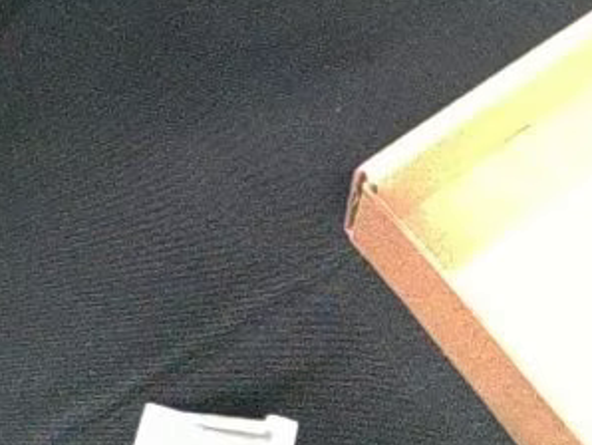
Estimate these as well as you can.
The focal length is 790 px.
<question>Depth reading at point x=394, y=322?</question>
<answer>The depth at point x=394, y=322 is 0.225m.</answer>
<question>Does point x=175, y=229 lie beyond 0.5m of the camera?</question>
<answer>no</answer>
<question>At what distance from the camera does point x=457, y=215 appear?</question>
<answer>Point x=457, y=215 lies at roughly 0.237m from the camera.</answer>
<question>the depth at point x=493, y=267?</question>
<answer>In this image, the depth of point x=493, y=267 is roughly 0.232m.</answer>
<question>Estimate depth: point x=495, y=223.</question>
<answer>Point x=495, y=223 has a depth from the camera of 0.237m.</answer>
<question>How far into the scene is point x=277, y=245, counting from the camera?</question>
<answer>The camera sees point x=277, y=245 at a depth of 0.232m.</answer>
